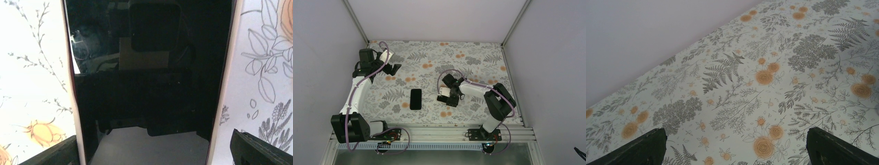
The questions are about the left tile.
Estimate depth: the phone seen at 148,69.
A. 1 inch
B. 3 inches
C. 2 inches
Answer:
B
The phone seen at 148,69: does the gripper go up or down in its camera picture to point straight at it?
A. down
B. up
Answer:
B
